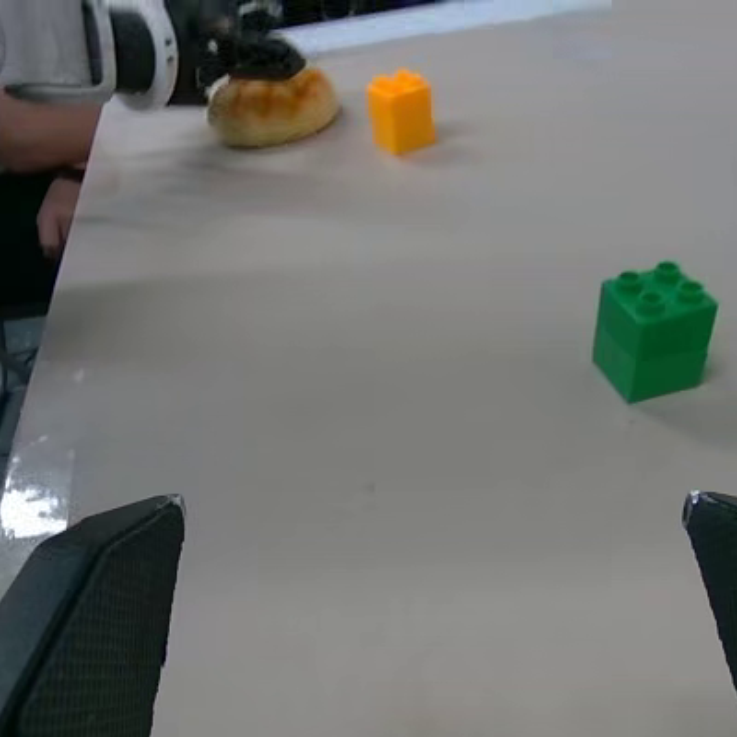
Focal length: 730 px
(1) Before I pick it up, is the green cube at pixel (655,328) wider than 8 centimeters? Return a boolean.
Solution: false
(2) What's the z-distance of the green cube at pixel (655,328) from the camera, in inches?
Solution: approx. 10.0 inches
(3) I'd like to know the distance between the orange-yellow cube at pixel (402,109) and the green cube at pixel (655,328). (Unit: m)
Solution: approx. 0.276 meters
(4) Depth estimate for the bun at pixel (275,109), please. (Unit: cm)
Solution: approx. 50.0 centimeters
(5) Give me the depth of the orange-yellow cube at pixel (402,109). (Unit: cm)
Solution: approx. 45.7 centimeters
